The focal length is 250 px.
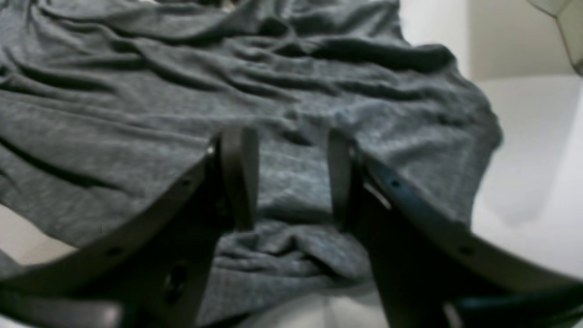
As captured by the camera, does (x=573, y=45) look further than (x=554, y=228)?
Yes

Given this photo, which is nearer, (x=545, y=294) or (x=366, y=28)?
(x=545, y=294)

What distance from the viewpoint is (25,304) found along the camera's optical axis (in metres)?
0.04

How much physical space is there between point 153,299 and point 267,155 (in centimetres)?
16.4

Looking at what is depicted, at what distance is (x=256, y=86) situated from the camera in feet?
0.81

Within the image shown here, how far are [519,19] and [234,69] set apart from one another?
0.38 metres

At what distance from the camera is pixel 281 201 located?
0.20m

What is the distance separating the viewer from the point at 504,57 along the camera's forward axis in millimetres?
296

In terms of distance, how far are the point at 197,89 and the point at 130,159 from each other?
8.9 centimetres

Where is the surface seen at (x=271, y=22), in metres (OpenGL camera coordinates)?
(-0.022, 0.152, -0.267)

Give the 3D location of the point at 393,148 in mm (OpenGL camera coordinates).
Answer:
(93, 14, -230)

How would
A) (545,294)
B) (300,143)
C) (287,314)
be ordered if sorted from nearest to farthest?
(545,294)
(287,314)
(300,143)

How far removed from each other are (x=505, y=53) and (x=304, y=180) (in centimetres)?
30.4

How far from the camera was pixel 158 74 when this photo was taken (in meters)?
0.25

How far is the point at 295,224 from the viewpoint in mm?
197

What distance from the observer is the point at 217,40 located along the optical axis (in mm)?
265

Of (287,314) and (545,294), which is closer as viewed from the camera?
(545,294)

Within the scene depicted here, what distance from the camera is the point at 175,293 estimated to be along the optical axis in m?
0.07

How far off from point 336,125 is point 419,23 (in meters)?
0.20

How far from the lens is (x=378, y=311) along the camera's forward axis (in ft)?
0.60

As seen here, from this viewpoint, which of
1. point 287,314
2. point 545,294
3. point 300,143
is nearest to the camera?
point 545,294

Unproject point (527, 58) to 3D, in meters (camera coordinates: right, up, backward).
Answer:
(0.286, 0.130, -0.300)

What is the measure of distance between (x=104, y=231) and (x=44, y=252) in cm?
4.4
